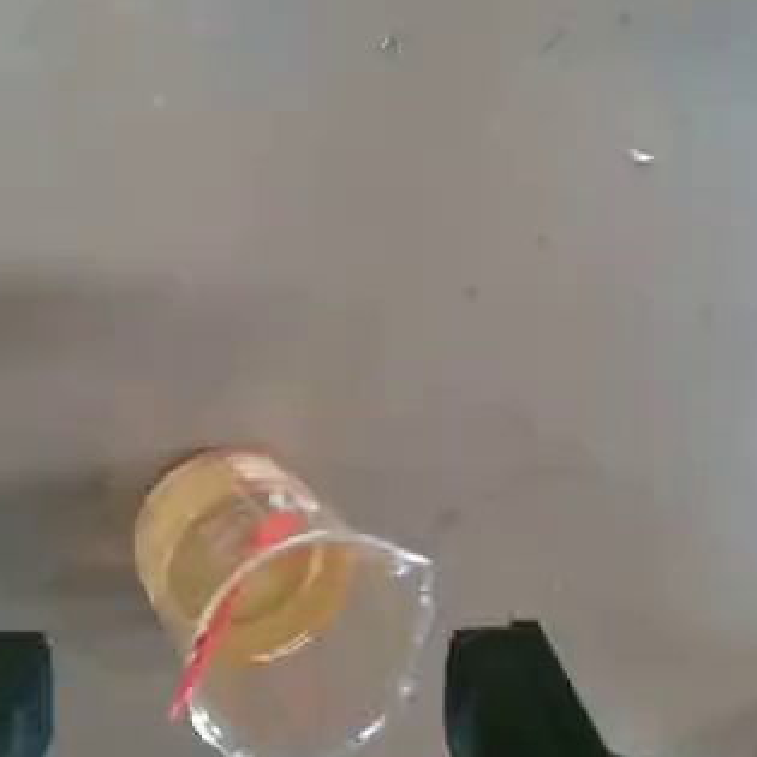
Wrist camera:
Range to the orange solution at (227, 551)?
28.5 cm
Does the width of the cup at (284, 618) exceed 14 cm? (Y/N)
N
How long would the cup at (284, 618) be if I held it up to a ruler?
11.0 cm
Tell me the distance from the viewpoint to the cup at (284, 618).
33.1 cm
